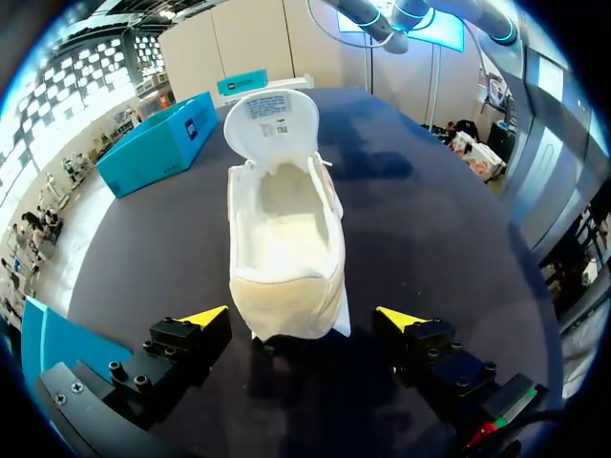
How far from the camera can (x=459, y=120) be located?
63.10 inches

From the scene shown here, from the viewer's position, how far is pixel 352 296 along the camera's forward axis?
0.196 metres

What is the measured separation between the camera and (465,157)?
4.928 ft

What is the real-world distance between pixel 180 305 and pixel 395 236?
0.282m

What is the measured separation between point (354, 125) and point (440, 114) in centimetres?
243.2

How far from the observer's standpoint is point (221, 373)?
0.507 ft

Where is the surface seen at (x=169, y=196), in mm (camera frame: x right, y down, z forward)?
(-286, -81, 357)

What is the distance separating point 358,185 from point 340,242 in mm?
207

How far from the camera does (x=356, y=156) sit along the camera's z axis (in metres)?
0.355

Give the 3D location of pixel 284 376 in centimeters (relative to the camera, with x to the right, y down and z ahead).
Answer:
(-1.8, 13.2, 15.2)

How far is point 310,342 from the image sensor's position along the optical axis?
0.564 feet

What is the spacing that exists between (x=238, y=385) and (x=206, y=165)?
0.433m

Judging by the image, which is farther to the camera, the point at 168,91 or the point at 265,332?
the point at 168,91

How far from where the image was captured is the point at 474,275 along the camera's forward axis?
0.599 feet

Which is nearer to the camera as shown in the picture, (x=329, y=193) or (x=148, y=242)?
(x=329, y=193)

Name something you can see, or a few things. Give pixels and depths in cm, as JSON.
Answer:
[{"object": "white shoe", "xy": [284, 239], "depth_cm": 22.3}, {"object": "dark desk", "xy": [430, 219], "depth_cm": 24.5}]

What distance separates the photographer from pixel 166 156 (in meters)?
0.371
